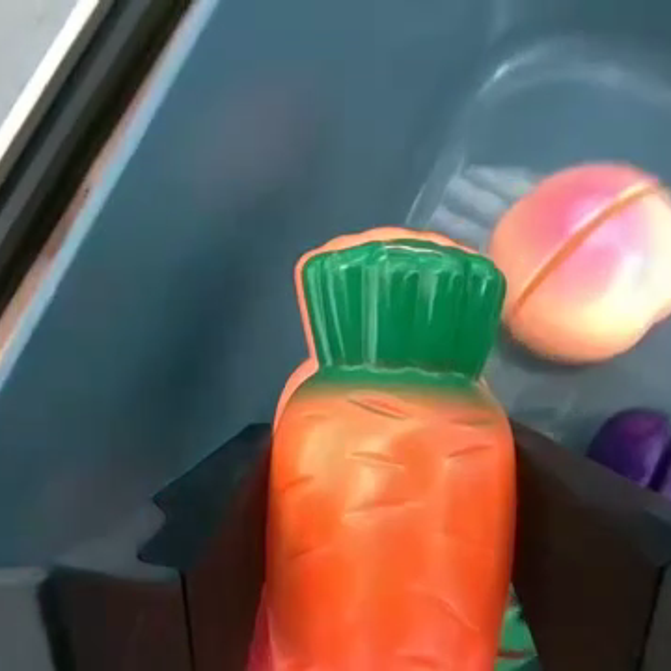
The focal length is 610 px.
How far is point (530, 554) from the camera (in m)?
0.087
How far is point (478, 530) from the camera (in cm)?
8.3
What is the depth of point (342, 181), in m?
0.163
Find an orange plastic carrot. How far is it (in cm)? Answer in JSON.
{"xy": [384, 494], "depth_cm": 8.1}
